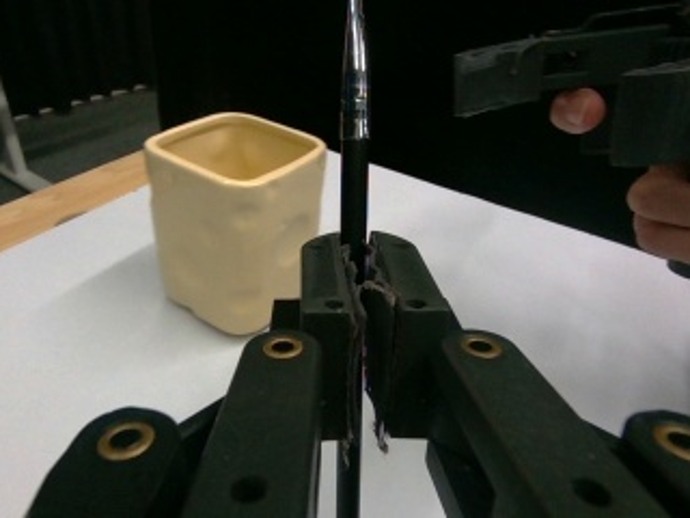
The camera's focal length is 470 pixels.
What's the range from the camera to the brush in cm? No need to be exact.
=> 9
